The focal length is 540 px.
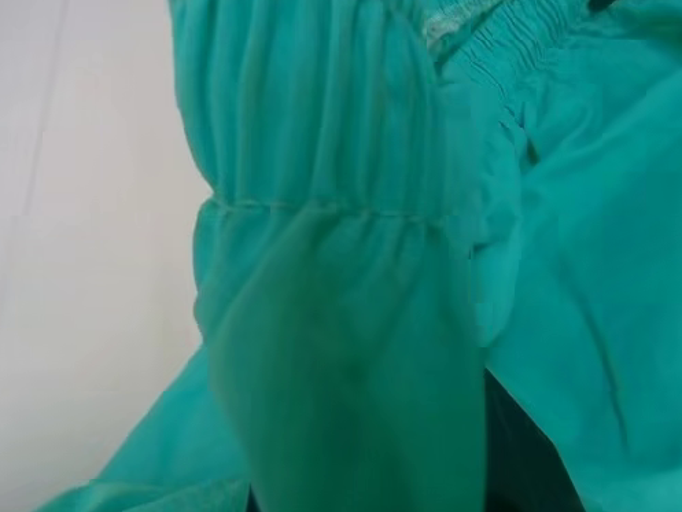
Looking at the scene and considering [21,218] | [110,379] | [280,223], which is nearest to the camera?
[280,223]

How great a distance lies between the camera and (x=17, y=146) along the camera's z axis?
305 mm

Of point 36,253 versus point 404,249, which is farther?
point 36,253

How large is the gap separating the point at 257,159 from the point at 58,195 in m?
0.248

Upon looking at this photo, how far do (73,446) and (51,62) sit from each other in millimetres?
241

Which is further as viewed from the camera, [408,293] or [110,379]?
[110,379]

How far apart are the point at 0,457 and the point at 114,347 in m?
0.066

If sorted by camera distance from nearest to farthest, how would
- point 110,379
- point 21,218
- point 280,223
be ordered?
point 280,223 → point 110,379 → point 21,218

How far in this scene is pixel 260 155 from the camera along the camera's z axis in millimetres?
64

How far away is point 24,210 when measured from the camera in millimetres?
278

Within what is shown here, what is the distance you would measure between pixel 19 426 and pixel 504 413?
0.726 ft

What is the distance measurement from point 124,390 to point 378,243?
0.576 feet

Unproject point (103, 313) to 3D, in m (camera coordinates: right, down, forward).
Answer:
(-0.101, 0.025, 0.228)

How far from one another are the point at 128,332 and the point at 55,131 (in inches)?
5.73

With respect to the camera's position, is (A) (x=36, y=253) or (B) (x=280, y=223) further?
(A) (x=36, y=253)

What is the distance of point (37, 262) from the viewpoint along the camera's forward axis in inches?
10.10

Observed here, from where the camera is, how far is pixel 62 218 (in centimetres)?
26.4

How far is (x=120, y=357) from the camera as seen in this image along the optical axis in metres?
0.214

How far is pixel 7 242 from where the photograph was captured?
0.891ft

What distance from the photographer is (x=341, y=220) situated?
0.213 feet

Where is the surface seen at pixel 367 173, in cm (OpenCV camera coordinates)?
(0.3, -1.0, 6.8)

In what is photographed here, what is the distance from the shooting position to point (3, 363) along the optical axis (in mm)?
237

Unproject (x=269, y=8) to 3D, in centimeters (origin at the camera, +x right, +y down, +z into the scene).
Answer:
(-0.9, -3.0, 6.8)
